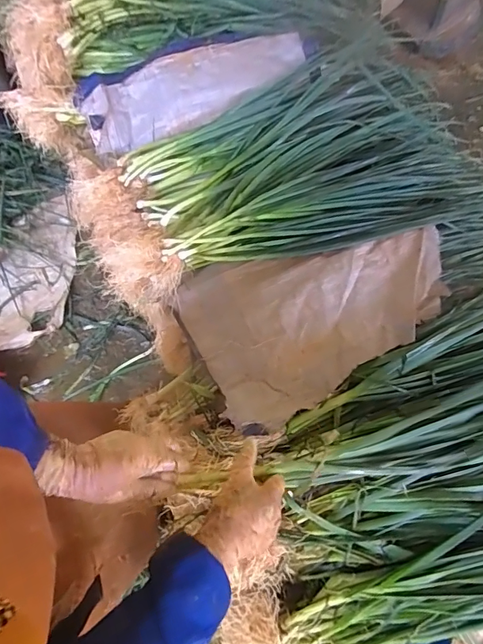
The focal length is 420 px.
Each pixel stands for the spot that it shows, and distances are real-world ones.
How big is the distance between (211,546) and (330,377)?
373mm

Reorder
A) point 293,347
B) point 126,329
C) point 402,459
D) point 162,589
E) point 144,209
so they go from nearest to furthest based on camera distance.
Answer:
point 162,589, point 402,459, point 293,347, point 144,209, point 126,329

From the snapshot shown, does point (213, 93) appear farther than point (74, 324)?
No

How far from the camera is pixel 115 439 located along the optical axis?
477 millimetres

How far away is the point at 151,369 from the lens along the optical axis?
1401mm

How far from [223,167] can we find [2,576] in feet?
2.841

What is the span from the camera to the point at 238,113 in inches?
37.17

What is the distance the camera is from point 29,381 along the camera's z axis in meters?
1.407

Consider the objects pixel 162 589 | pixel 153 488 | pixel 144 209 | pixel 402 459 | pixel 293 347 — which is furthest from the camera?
pixel 144 209

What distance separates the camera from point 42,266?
1532mm

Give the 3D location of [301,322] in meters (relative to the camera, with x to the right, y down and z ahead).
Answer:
(0.111, 0.002, 0.778)

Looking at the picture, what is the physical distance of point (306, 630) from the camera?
0.611 meters

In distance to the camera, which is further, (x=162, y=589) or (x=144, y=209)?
(x=144, y=209)

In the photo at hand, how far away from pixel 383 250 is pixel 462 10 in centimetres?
151.1

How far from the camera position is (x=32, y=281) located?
60.41 inches

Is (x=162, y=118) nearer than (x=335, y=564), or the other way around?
(x=335, y=564)

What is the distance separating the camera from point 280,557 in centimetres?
61.8

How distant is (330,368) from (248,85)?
0.666m

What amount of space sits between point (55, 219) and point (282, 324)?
3.800 ft

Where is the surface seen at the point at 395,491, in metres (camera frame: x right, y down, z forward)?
(0.239, 0.262, 0.627)

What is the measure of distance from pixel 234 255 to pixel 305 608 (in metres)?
0.643

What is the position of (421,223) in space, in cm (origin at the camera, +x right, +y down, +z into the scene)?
(35.4, -19.4, 82.9)

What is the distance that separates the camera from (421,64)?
1.721 m
